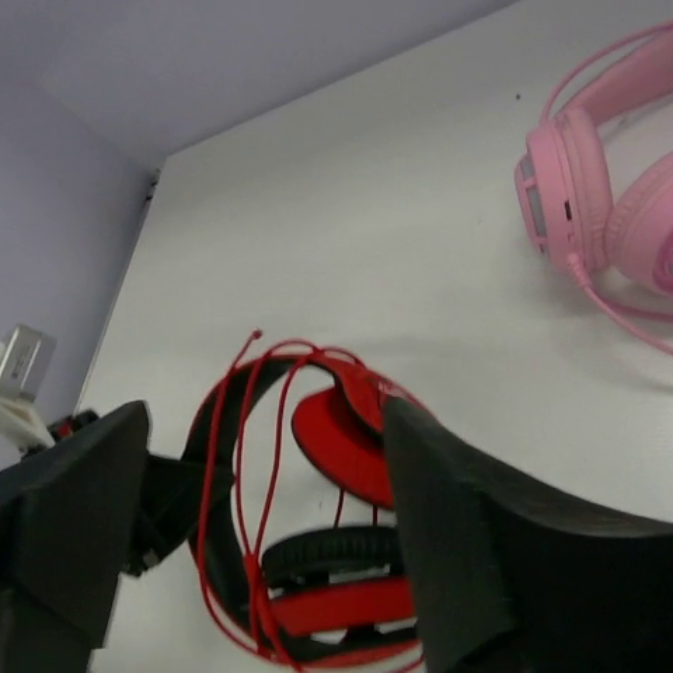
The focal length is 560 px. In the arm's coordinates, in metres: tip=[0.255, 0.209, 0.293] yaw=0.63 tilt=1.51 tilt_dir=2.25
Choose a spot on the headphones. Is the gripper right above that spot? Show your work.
Headphones: pixel (663, 234)
Spot straight below the gripper: (569, 579)
Gap right in the picture ≈ 0.114 m
Gap up in the picture ≈ 0.139 m
Picture right, in the arm's axes = (cos(yaw), sin(yaw)) = (cos(0.63), sin(0.63)) = (0.808, 0.589)
Picture up, in the arm's axes = (-sin(yaw), cos(yaw)) = (-0.589, 0.808)
Move = gap right * picture right + gap up * picture up = 0.114 * (0.808, 0.589) + 0.139 * (-0.589, 0.808) = (0.010, 0.179) m
Target = tip + move = (0.255, 0.209) + (0.010, 0.179) = (0.265, 0.388) m
Distance to move = sqrt(0.010^2 + 0.179^2) = 0.179 m
Lined up (within 0.02 m)? 0.179 >= 0.02, so no
